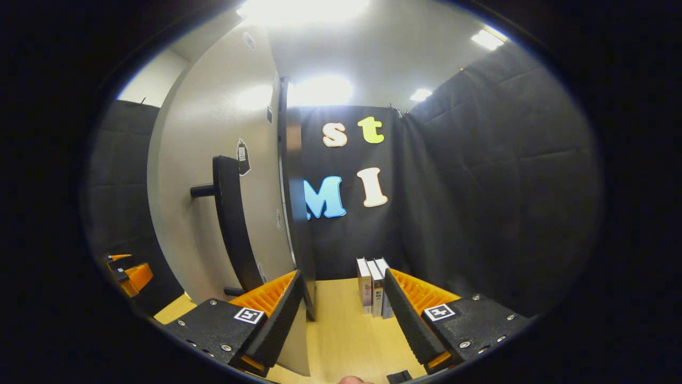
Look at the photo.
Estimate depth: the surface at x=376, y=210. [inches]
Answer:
40.4 in.
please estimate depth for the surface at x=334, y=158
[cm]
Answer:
110.4 cm.
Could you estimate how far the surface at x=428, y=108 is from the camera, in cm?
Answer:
87.8 cm.
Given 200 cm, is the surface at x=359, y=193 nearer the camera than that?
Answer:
Yes.
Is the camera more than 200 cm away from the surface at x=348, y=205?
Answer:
No.
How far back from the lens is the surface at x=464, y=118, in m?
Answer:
0.618 m.
